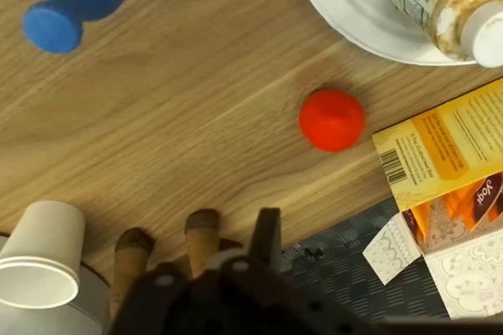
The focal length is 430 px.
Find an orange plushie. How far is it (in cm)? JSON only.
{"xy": [332, 120], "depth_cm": 27.6}
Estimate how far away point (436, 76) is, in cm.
31.5
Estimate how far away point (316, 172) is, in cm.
36.7
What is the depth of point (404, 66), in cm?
30.5
